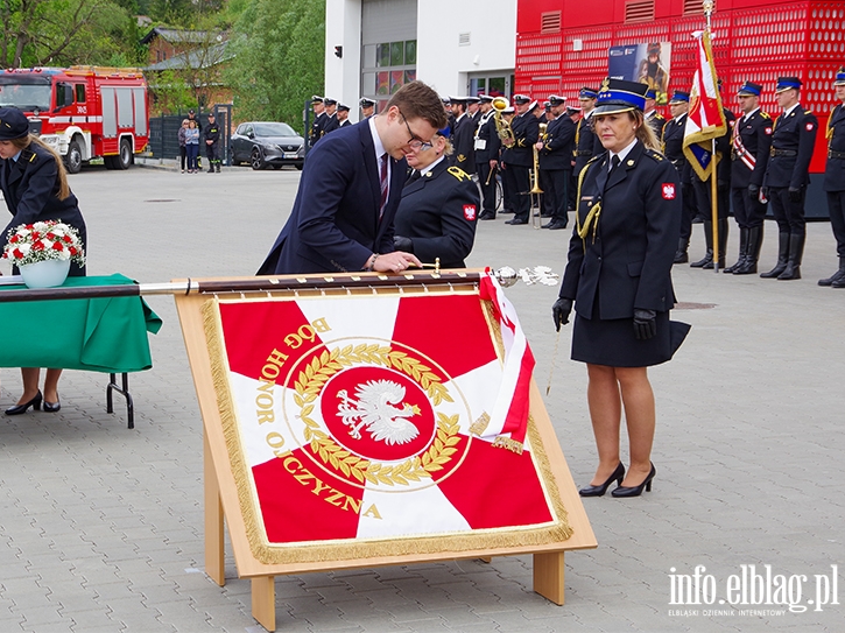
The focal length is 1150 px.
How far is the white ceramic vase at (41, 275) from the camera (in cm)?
669.5
